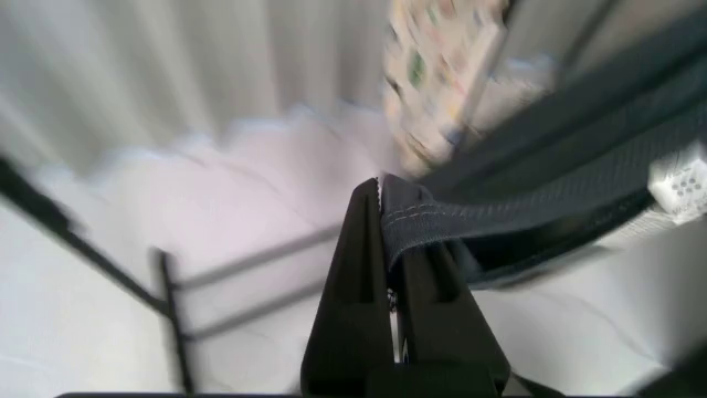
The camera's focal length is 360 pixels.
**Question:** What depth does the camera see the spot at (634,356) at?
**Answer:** approx. 93.8 cm

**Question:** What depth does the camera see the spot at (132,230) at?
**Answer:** approx. 104.6 cm

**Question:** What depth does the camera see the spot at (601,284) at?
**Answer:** approx. 104.8 cm

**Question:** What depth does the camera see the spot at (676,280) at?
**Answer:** approx. 106.8 cm

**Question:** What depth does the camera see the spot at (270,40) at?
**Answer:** approx. 103.9 cm

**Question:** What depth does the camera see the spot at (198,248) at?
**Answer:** approx. 102.8 cm

